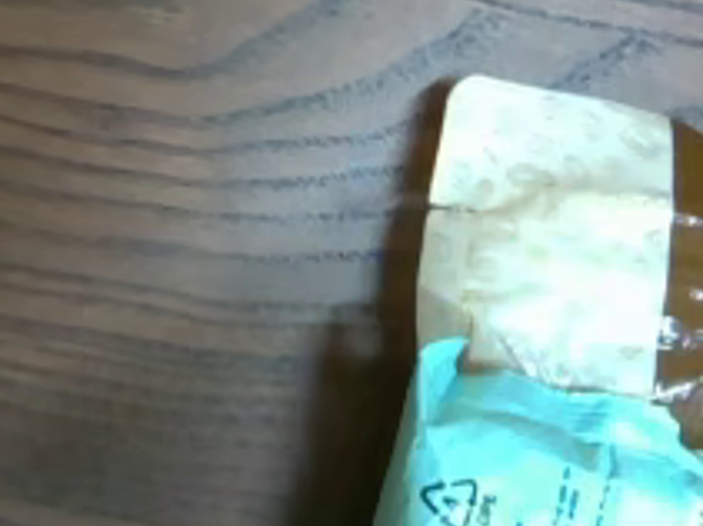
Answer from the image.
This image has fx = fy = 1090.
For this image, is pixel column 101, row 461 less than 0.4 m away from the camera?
Yes

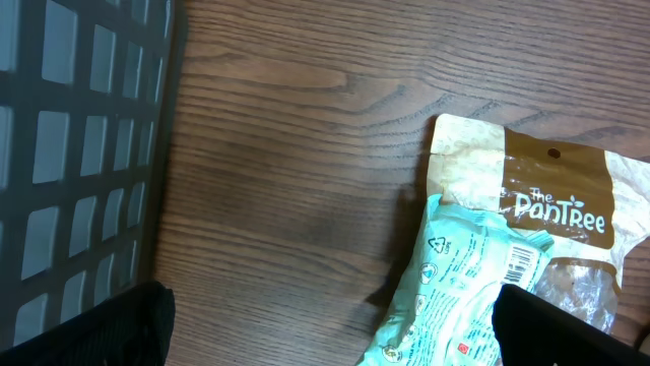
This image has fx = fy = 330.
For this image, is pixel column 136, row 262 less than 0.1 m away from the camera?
No

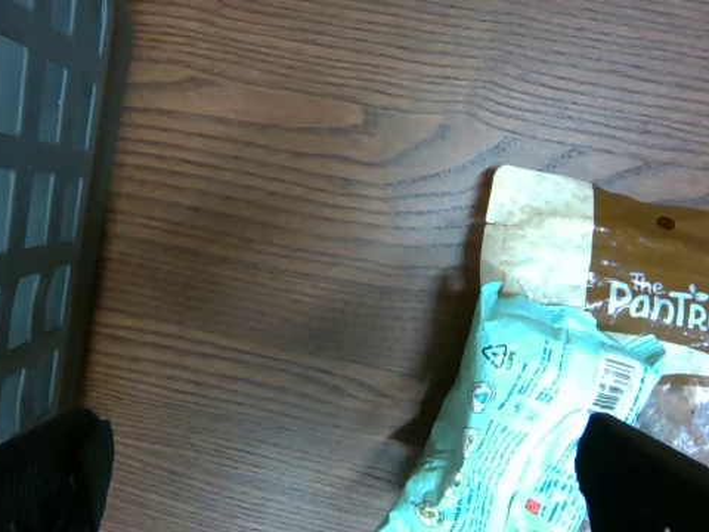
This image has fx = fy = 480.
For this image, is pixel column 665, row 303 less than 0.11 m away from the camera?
No

